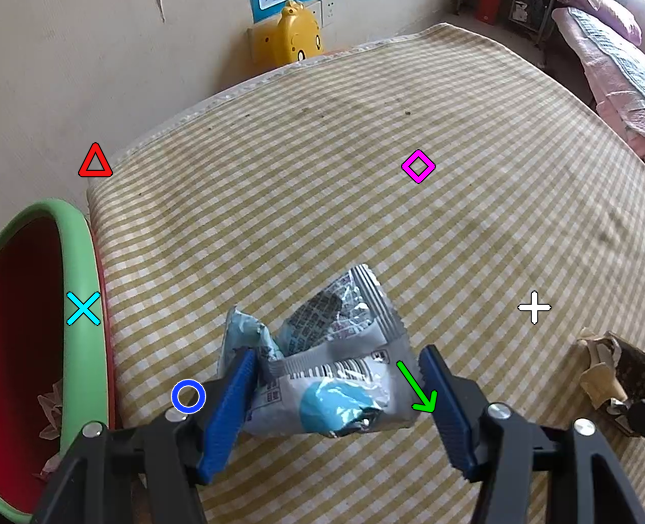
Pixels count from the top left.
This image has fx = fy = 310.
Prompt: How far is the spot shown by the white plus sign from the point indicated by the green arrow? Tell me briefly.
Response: ~107 mm

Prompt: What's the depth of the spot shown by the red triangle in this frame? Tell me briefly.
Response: About 356 mm.

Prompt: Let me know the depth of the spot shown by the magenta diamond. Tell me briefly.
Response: Maybe 199 mm.

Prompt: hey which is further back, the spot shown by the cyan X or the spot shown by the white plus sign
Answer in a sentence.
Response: I think the spot shown by the white plus sign.

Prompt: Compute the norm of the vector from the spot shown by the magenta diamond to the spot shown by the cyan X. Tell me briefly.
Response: approx 216 mm

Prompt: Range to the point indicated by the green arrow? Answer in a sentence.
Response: The camera is 92 mm from the point indicated by the green arrow.

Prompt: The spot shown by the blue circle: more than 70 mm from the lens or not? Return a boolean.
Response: True

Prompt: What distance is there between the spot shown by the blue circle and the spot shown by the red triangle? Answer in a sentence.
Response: They're about 418 mm apart.

